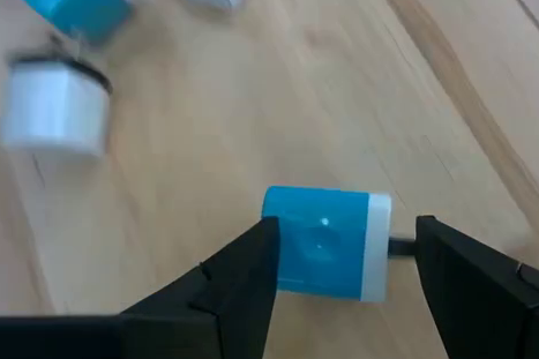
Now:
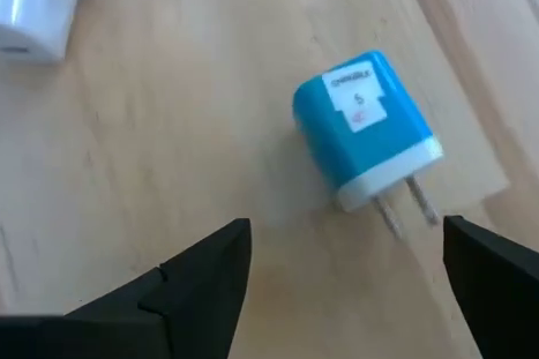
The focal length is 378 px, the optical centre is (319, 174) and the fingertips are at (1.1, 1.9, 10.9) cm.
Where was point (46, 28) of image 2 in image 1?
[85, 135]
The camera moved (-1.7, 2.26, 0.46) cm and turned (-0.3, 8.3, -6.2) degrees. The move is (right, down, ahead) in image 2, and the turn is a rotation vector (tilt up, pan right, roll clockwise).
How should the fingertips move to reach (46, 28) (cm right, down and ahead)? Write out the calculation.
Match in image 1: (85, 135)
Lens distortion: small
With the camera's turn undone = (85, 135) rotated by (0.3, -8.3, 6.2) degrees = (8, 98)
Shift in y = 98 - 28 = 70 px
Pixels from centre = 98 - 174 = -76 px
Depth = (focal length × move down - pixels from centre × move ahead) / shift = (378 × 2.26 - (-76) × 0.46) / 70 = (854.28 - (-34.96)) / 70 = 889.24 / 70 = 12.7 cm
Right of the camera ≈ -9.3 cm
Down from the camera ≈ -5.0 cm
From the fingertips = (right, down, depth) - fingertips = (-9.3, -5.0, 12.7) - (1.1, 1.9, 10.9) = (-10.4, -6.9, 1.8) cm
Between the fingers? no
